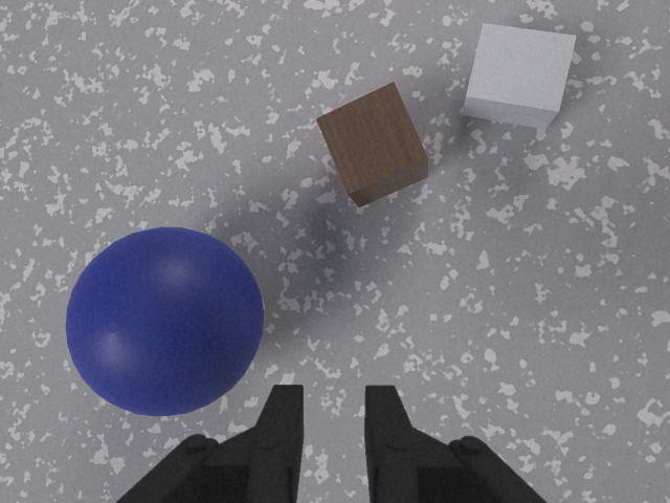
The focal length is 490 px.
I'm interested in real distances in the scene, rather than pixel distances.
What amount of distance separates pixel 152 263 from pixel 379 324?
9.1 cm

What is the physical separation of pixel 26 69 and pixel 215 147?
0.347ft

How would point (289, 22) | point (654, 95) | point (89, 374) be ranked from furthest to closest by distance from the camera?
1. point (289, 22)
2. point (654, 95)
3. point (89, 374)

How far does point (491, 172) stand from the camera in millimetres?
192

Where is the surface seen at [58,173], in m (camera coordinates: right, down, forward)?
(-0.129, -0.036, 0.228)

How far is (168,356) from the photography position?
0.478 ft

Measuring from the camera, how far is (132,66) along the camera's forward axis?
22.4cm

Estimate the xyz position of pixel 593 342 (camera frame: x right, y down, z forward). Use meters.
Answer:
(0.096, 0.034, 0.182)

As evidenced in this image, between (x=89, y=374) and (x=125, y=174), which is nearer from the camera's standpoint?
(x=89, y=374)

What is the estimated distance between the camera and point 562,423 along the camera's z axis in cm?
18.2

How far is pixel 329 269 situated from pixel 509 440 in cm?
9.5

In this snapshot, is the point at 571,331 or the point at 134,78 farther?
the point at 134,78

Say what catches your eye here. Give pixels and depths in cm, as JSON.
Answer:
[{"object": "block", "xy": [518, 75], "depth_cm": 17.3}, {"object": "ball", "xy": [164, 321], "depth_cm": 14.5}]

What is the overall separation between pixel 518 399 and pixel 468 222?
0.070 meters

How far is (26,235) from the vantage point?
0.750ft

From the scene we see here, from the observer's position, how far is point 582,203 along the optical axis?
0.186 metres

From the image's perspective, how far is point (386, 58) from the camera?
0.666 feet

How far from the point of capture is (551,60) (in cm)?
17.1
